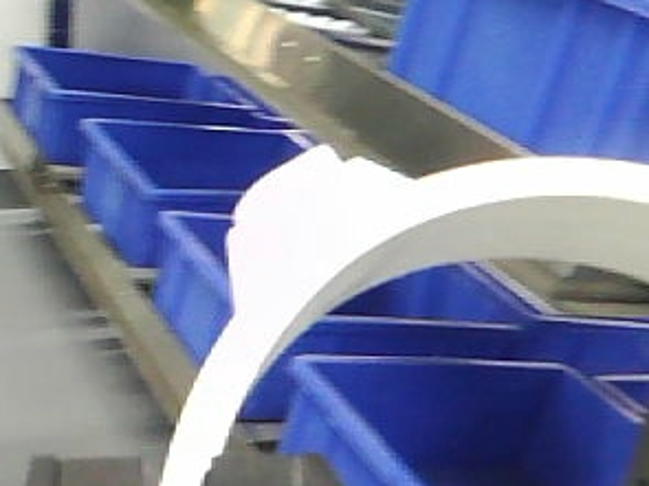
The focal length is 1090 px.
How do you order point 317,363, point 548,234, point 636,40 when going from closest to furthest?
point 548,234 < point 636,40 < point 317,363

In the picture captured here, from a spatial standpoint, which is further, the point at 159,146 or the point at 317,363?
the point at 159,146

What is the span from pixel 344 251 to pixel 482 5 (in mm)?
748

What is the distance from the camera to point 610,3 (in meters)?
0.865

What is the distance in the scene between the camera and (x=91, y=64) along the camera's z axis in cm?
226.7

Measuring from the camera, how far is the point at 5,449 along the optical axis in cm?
186.1

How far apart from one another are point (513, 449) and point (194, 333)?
17.99 inches

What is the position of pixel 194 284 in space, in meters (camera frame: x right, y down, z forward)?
(-0.185, 0.060, 1.545)

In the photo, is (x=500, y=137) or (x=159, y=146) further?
(x=159, y=146)

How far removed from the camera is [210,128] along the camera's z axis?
6.456 feet

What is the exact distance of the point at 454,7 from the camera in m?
0.974

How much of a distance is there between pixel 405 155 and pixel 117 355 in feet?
4.362

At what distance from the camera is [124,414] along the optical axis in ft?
6.633

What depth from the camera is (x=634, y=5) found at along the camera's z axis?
0.852 meters

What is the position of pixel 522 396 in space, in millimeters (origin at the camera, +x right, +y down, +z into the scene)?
(252, 199, 1454)

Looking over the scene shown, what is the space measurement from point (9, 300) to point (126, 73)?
0.556 metres

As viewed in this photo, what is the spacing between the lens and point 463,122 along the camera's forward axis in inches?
36.78

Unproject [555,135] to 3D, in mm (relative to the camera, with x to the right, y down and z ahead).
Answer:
(179, -85, 890)

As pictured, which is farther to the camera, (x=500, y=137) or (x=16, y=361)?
(x=16, y=361)

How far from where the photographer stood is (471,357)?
1530mm

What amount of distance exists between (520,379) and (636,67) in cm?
64.8

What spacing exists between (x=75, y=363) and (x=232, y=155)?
53.5 cm

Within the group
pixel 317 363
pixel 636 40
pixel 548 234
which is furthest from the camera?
pixel 317 363
